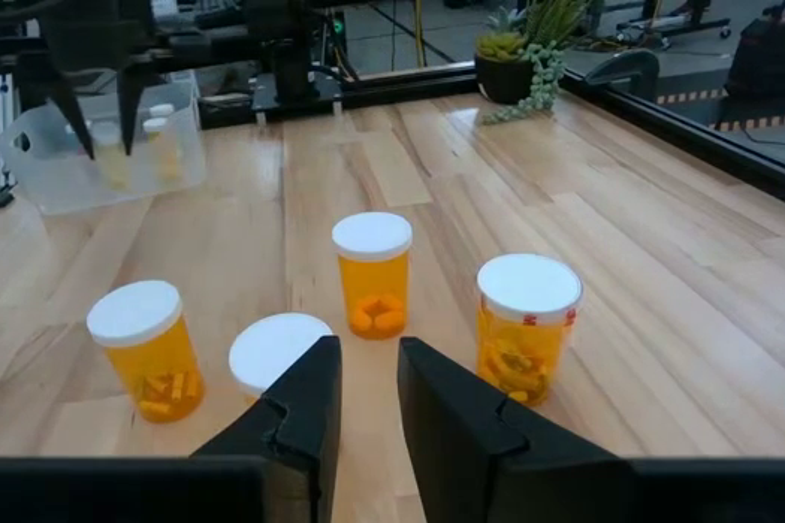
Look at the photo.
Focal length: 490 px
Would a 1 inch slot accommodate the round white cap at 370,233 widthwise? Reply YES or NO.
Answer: NO.
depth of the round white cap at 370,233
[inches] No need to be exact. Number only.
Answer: 11
